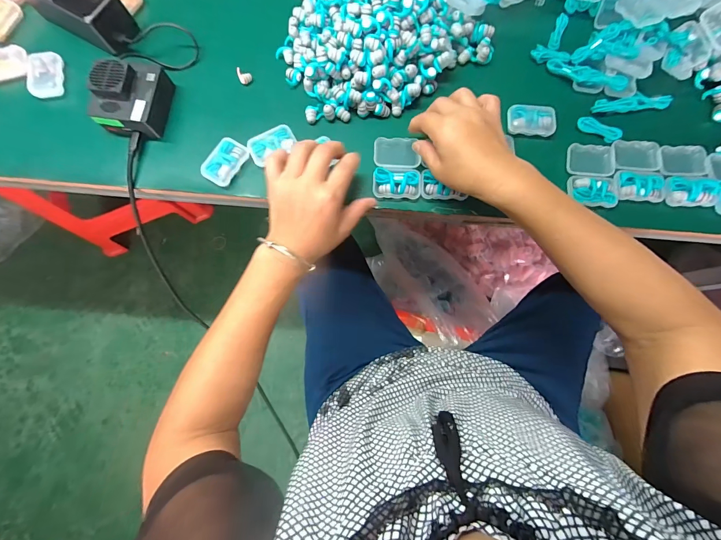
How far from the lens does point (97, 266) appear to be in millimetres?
1090

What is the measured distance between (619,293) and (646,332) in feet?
0.127

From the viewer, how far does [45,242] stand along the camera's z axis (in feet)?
3.537

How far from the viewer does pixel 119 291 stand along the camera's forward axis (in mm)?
1144

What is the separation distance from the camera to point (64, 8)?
1.248 ft

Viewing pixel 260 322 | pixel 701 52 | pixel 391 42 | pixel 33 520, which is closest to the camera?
pixel 260 322

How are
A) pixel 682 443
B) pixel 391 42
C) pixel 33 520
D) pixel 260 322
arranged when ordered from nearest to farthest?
1. pixel 682 443
2. pixel 260 322
3. pixel 391 42
4. pixel 33 520

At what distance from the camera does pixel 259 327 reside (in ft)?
1.042

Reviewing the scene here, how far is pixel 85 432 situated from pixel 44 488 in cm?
20.0

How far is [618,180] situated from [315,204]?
0.364 metres

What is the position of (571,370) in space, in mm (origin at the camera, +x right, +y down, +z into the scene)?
(325, 156, 508)

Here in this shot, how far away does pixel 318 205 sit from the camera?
313 mm

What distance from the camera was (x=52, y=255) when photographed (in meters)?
1.082

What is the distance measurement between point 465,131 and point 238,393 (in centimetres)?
32.9

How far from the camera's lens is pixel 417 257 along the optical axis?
88.1cm

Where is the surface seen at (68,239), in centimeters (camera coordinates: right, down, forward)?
(-93.2, -9.7, 104.9)

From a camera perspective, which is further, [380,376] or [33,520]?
[33,520]

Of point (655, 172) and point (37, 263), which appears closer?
point (655, 172)

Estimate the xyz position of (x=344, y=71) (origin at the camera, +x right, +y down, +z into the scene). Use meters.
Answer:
(-0.019, -0.237, 0.392)

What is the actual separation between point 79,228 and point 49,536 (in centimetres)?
96.9

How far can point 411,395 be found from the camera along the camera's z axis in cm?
36.5

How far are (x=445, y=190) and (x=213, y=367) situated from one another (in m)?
0.305

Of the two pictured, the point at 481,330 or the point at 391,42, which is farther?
the point at 481,330
